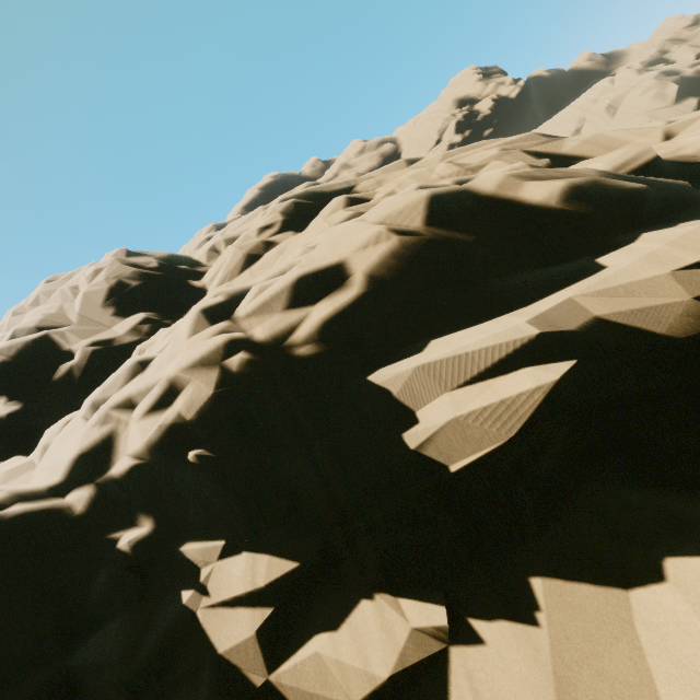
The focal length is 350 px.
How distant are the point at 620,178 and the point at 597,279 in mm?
2722

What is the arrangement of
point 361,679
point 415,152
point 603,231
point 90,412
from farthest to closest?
point 415,152, point 90,412, point 603,231, point 361,679

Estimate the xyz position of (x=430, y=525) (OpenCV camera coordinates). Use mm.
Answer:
(1012, 2210, 4406)

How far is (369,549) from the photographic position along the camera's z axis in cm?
462

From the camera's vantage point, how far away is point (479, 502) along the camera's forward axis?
14.0ft

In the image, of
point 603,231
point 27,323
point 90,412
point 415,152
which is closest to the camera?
point 603,231

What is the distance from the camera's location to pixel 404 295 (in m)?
5.71

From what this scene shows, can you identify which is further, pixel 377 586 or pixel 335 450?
pixel 335 450

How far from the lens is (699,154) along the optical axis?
7684mm

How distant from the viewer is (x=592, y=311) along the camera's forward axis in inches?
169

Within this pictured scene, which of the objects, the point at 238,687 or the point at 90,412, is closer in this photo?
the point at 238,687

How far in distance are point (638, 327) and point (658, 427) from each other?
4.04ft

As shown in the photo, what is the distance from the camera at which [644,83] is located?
1772 inches

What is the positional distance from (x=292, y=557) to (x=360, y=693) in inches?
62.3

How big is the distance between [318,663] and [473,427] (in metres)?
3.21

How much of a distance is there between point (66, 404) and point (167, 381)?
7.03 m

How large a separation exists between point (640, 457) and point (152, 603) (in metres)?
7.02

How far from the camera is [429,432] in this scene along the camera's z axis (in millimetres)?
4305

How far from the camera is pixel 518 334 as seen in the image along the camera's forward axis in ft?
13.5

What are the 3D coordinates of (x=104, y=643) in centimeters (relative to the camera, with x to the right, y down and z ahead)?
(-354, 423, 505)

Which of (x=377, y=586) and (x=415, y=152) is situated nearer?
(x=377, y=586)

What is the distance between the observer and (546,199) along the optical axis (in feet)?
18.3

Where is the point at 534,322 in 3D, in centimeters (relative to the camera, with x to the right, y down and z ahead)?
(221, -33, 419)
